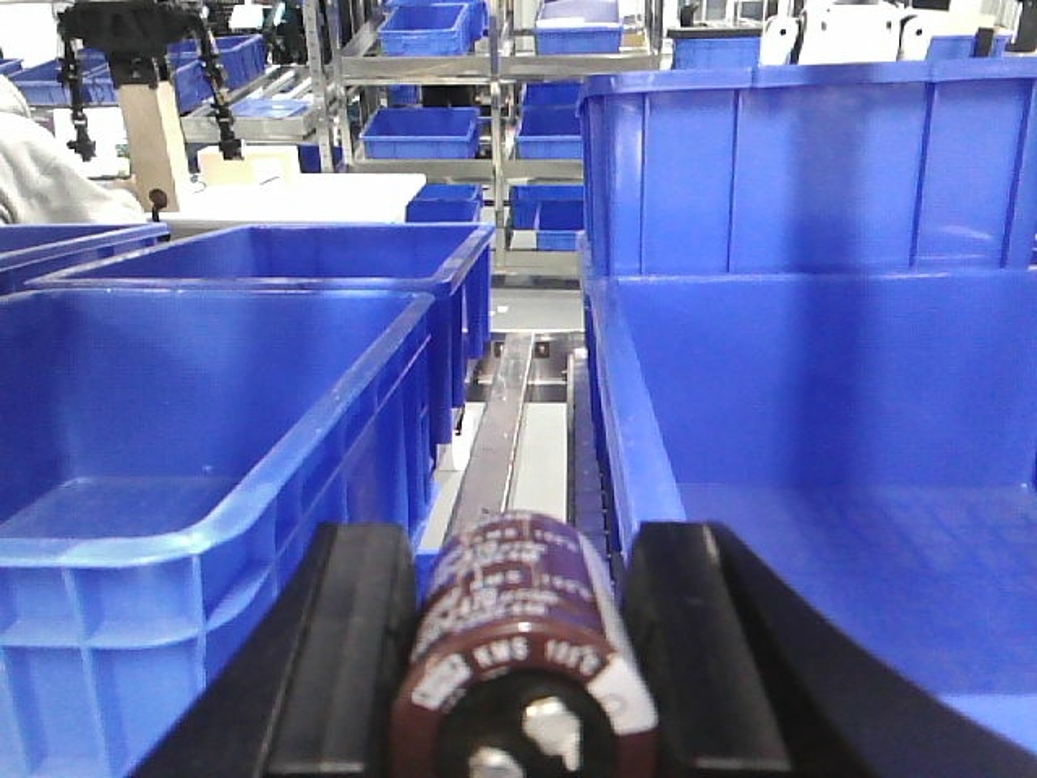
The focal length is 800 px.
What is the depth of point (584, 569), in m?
0.107
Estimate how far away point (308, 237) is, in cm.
104.8
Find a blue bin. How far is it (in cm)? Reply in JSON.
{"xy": [810, 422], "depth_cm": 58.6}
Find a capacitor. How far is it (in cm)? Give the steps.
Location: (527, 665)
Endpoints: (412, 644), (629, 644)
Size in the image = 629 - 412 = 217 px
Actual size ≈ 2.5 cm
Depth = focal length · actual size / size in the image = 800 · 2.5 / 217 = 9.2 cm
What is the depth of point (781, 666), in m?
0.083
